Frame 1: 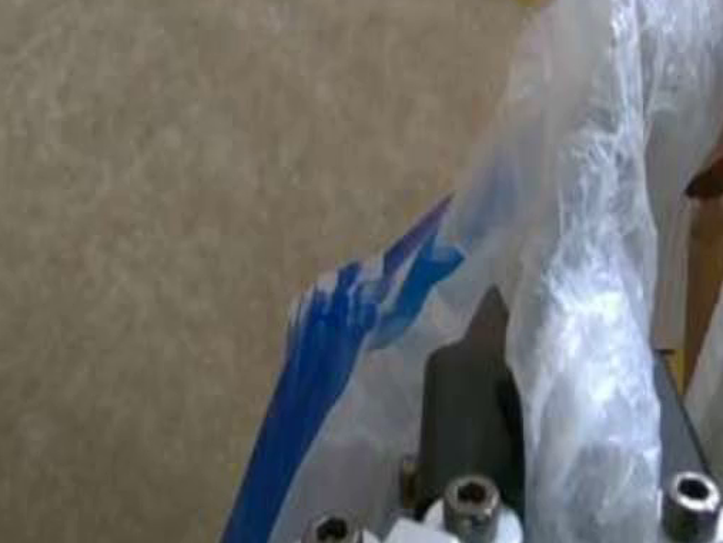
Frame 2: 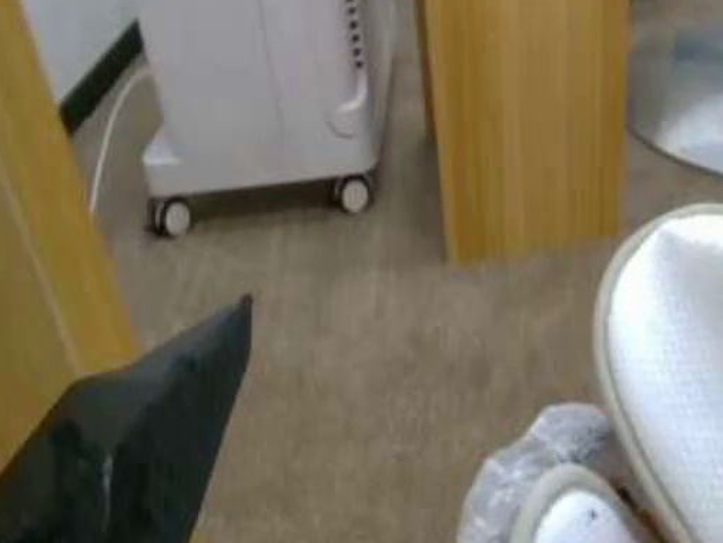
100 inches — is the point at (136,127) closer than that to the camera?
yes
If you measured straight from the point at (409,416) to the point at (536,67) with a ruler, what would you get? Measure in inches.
That's roughly 13.7 inches.
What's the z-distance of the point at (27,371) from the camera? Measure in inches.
That's 7.6 inches.
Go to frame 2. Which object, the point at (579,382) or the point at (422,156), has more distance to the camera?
the point at (422,156)
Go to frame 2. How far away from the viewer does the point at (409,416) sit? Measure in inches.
29.7 inches, roughly.
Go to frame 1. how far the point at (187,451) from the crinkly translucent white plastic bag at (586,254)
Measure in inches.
Looks like 13.3 inches.
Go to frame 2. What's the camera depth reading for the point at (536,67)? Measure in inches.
Roughly 32.5 inches from the viewpoint.
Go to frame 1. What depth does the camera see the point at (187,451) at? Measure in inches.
That's 15.9 inches.
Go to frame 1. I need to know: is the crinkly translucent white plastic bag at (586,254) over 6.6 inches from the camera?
no
